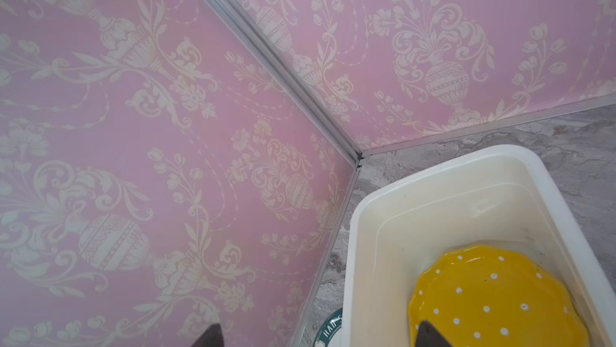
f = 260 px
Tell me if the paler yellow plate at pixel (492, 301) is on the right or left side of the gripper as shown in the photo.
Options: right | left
right
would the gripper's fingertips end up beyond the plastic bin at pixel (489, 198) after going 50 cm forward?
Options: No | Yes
Yes
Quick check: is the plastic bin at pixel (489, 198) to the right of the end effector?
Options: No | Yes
Yes
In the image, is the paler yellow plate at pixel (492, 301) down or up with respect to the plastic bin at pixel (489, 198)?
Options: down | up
down
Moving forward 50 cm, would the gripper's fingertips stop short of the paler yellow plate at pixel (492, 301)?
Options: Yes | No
No
